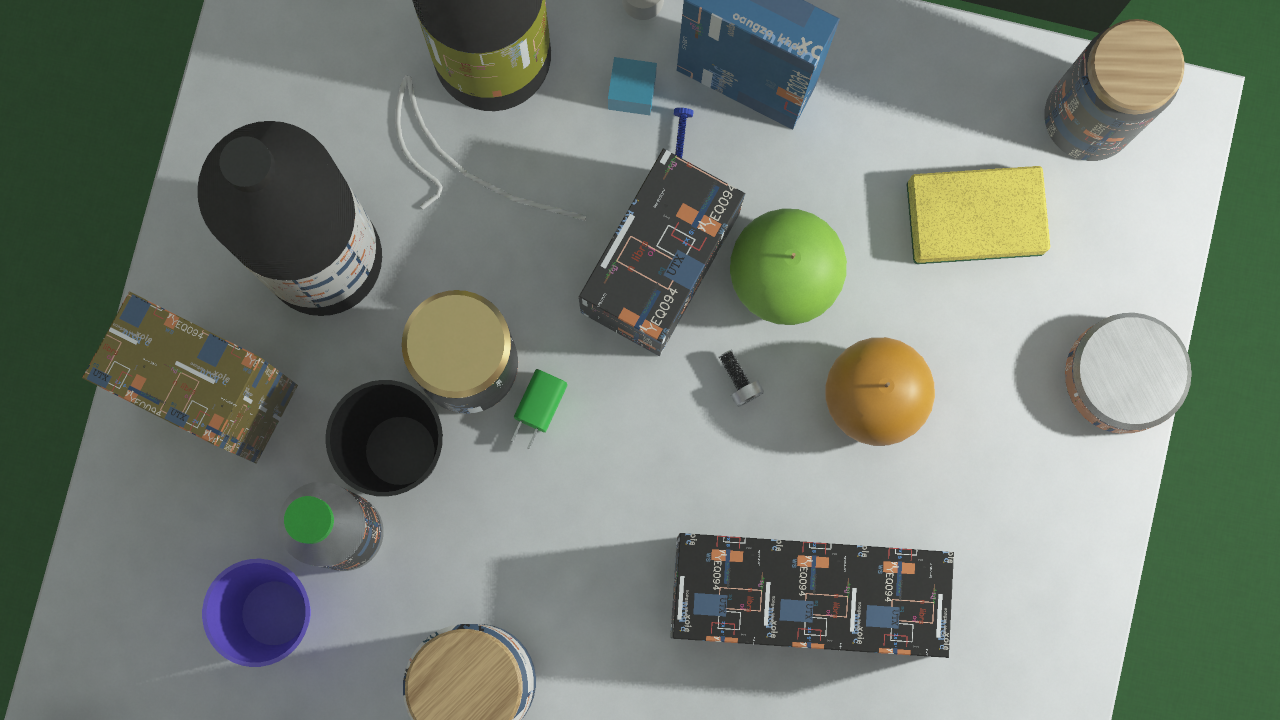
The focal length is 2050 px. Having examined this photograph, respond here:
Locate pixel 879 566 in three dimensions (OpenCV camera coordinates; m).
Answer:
(0.164, 0.142, 1.403)

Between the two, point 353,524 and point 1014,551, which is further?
point 1014,551

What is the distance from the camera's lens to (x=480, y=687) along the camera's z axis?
1312 millimetres

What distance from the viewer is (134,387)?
52.42 inches

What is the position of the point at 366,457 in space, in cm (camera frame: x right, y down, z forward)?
(-19.8, 7.0, 147.8)

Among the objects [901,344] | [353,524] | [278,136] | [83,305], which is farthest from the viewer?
[83,305]

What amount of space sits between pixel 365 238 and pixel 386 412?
5.28 inches

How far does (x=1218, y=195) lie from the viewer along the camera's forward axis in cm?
151.4

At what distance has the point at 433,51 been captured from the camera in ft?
4.646

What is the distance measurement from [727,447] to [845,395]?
0.105m

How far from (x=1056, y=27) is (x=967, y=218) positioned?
2.824ft

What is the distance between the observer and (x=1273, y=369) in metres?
2.224

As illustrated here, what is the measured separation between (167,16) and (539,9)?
101.8 cm

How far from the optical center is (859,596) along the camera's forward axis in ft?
4.595

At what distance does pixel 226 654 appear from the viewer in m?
1.387

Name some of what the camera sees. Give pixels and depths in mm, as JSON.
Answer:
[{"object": "bolt", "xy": [681, 128], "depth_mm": 1506}, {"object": "box", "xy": [757, 51], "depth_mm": 1376}]

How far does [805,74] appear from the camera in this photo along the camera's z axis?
137.1cm

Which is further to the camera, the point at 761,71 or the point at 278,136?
the point at 761,71
